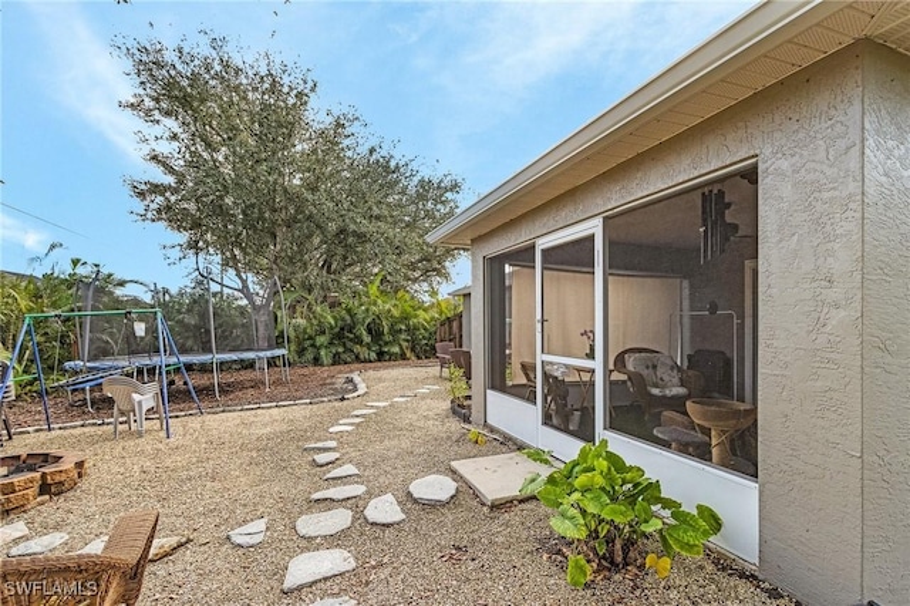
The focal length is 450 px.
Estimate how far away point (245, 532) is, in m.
2.941
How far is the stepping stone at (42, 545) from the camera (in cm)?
285.8
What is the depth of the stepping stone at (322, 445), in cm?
485.5
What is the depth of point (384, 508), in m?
3.195
